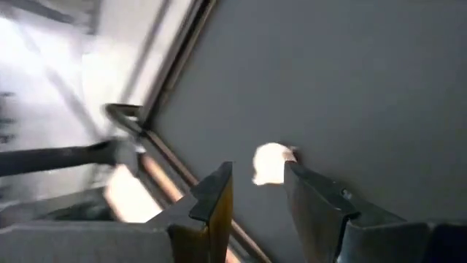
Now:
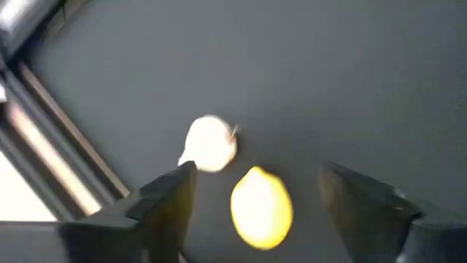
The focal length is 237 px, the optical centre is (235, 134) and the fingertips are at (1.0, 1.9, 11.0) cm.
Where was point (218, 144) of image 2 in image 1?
[278, 163]
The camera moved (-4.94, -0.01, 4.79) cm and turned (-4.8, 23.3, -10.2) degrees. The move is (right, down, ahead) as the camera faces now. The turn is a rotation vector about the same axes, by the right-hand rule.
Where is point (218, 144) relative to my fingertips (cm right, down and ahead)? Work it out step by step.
Same point in image 1: (278, 163)
Lens distortion: small
With the camera's turn undone = (278, 163) rotated by (4.8, -23.3, 10.2) degrees = (177, 142)
Shift in x = 177 − 218 = -41 px
Pixels from centre = 177 − 235 = -58 px
Depth = (focal length × move right − pixels from centre × move ahead) / shift = (237 × (-4.94) − (-58) × 4.79) / (-41) = (-1170.78 − (-277.82)) / (-41) = -892.96 / (-41) = 21.8 cm
Right of the camera = (x − centre x) × depth / focal length = (218 − 235) × 21.8 / 237 = -1.6 cm
Down from the camera = (y − centre y) × depth / focal length = (144 − 134) × 21.8 / 237 = 0.9 cm
From the fingertips = (right, down, depth) − fingertips = (-1.6, 0.9, 21.8) − (1.0, 1.9, 11.0) = (-2.6, -1.0, 10.8) cm
Between the fingers? no
